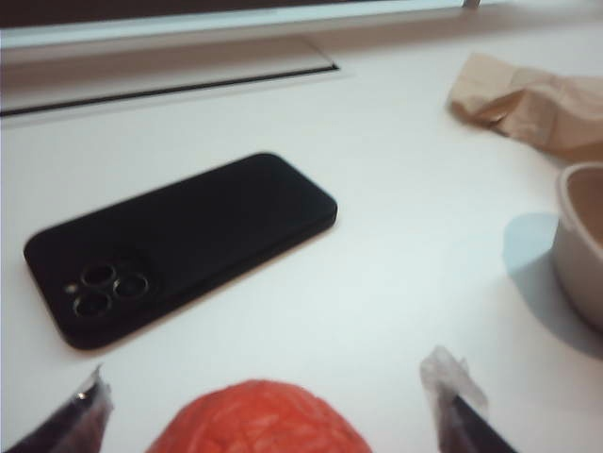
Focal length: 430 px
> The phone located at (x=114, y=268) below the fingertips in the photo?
no
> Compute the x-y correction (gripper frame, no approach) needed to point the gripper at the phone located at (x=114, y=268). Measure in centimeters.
left: 9 cm / down: 4 cm
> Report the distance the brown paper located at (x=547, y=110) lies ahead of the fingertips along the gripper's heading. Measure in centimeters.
about 30 cm
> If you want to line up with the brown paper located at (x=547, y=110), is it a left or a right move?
right
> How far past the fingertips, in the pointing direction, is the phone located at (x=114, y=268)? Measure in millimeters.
about 110 mm
